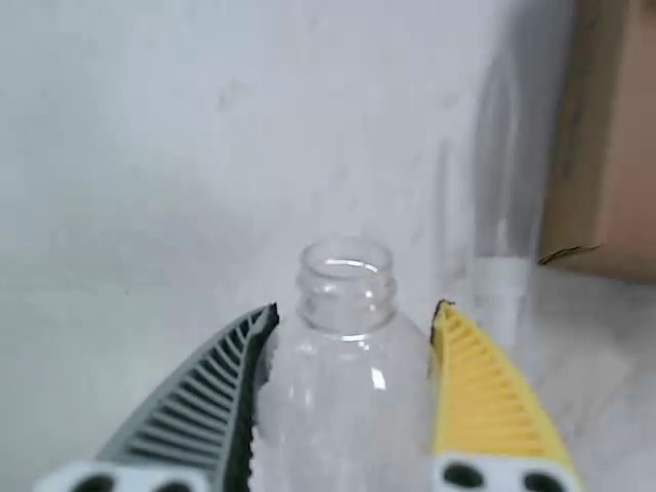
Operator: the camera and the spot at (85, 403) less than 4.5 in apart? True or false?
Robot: false
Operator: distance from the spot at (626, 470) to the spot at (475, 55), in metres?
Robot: 0.190 m
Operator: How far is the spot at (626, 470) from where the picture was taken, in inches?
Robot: 7.6 in
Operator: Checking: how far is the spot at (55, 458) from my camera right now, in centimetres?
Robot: 21.3 cm
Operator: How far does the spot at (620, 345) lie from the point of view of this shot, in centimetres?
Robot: 19.9 cm
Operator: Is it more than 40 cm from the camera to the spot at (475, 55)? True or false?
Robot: false
